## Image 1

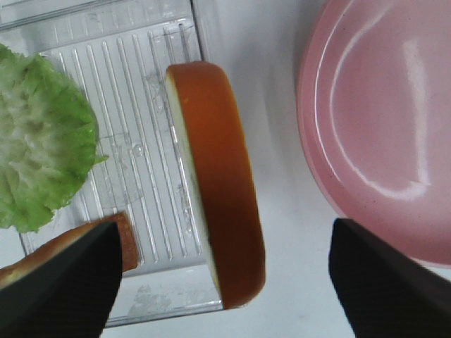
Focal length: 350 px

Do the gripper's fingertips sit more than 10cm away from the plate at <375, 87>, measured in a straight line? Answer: Yes.
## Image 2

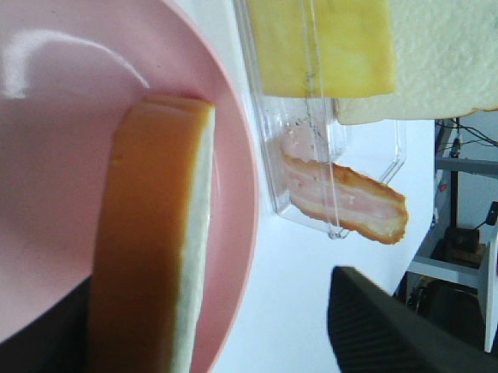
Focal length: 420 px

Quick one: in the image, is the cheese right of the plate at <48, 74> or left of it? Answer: Right.
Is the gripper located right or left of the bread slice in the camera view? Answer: Right.
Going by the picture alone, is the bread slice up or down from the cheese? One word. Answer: Down.
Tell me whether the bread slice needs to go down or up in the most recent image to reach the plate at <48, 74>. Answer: Up.
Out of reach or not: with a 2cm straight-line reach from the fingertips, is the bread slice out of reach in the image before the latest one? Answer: Yes.
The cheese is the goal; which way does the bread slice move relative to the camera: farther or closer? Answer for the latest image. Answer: Farther.
